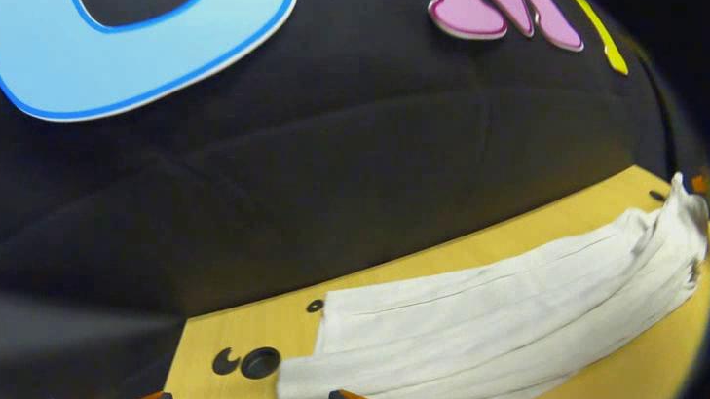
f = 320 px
The camera depth at pixel (168, 120) is 9.1 inches.
In camera coordinates, pixel (54, 337) has a depth of 9.8 inches.
The range from the camera to pixel (122, 121) is 8.4 inches.
In this image, the depth of the cuffs @ (303, 389) is roughly 10.1 inches.
The camera depth at pixel (282, 138) is 11.2 inches.
Of pixel (506, 217) and pixel (440, 75), the more distant from the viewpoint is pixel (506, 217).
Pixel (412, 159) sits 13.6 inches from the camera.
